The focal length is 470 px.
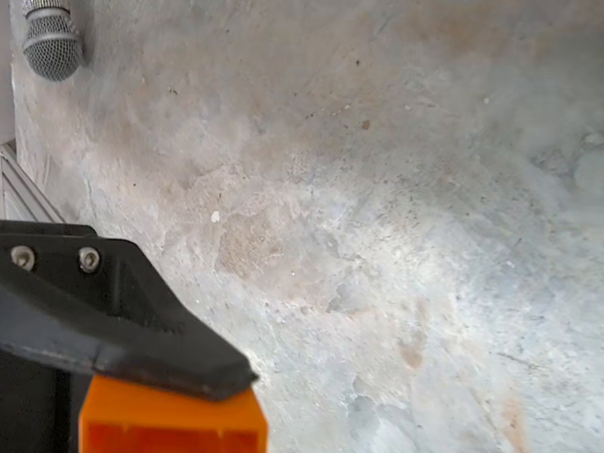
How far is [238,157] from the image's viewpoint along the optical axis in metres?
0.285

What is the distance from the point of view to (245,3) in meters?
0.266

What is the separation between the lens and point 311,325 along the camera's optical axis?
0.268 meters

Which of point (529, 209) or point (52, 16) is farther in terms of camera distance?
point (52, 16)

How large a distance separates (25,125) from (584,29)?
58.4cm

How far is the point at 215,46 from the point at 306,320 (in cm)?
16.0

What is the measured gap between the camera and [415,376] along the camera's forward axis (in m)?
0.233

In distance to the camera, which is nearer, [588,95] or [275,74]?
[588,95]

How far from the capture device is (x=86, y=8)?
1.273 ft

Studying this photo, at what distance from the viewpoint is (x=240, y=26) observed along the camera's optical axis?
0.272 m

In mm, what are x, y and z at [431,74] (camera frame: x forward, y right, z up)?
(206, 45, 53)

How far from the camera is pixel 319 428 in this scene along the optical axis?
27.7 cm

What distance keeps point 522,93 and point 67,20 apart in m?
0.351

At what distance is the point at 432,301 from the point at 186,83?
195 mm

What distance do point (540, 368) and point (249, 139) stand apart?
16.5cm

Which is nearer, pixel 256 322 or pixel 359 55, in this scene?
pixel 359 55

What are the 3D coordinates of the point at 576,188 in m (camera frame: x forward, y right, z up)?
(0.184, 0.081, 0.011)

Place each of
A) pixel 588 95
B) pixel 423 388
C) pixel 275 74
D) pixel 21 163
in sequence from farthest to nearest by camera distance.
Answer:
1. pixel 21 163
2. pixel 275 74
3. pixel 423 388
4. pixel 588 95

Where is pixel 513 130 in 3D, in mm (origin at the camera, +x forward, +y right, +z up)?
(192, 67, 30)

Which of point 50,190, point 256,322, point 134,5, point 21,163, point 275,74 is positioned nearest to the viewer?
point 275,74

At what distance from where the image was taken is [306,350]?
0.900ft

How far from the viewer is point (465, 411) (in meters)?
0.220

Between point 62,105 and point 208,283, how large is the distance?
11.01 inches
